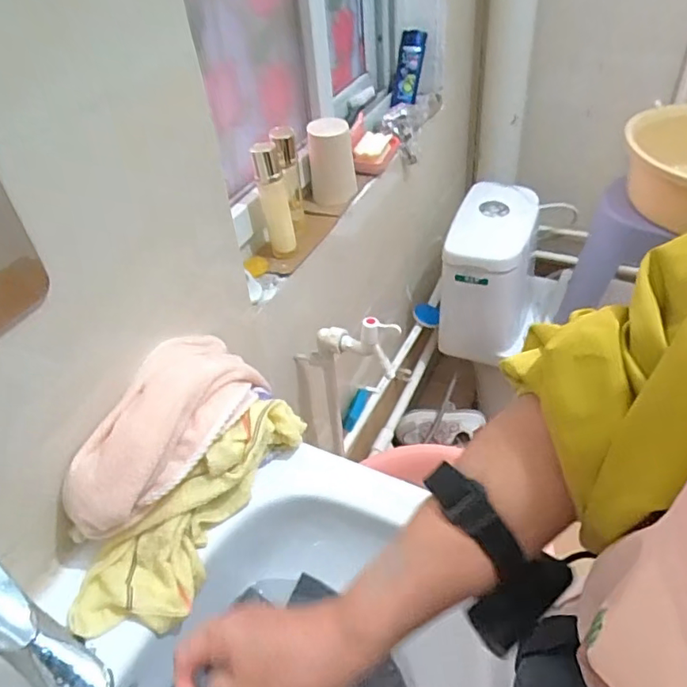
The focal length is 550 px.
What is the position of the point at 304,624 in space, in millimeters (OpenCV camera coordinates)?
(-23, 164, 320)

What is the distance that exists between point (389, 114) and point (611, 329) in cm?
98.5

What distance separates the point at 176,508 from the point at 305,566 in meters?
0.172

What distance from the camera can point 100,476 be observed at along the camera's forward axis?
1.587 ft

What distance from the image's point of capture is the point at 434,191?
5.020ft

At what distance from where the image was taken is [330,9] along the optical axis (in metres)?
1.054

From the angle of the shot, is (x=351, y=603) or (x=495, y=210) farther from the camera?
(x=495, y=210)

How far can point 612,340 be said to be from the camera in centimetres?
29.7

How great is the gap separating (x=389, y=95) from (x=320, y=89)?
170mm

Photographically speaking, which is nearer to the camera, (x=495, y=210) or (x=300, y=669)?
(x=300, y=669)

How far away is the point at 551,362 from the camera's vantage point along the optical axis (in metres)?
0.304

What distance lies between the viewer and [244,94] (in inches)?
31.04

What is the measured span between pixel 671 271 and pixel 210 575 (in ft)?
1.774

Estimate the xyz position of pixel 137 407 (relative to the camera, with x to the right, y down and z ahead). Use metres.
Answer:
(-0.196, 0.061, 0.522)

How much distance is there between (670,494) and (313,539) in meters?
0.432

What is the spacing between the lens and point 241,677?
1.033ft

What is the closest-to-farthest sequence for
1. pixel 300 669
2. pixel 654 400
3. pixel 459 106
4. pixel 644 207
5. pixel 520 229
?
pixel 654 400
pixel 300 669
pixel 644 207
pixel 520 229
pixel 459 106

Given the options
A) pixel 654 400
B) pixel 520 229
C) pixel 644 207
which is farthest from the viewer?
pixel 520 229

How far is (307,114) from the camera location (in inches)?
39.41

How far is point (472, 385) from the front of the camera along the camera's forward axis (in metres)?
1.611

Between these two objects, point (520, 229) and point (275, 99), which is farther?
point (520, 229)

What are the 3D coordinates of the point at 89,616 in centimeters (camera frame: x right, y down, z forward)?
(-23.1, 24.7, 49.7)

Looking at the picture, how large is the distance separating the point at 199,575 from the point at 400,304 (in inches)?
46.34
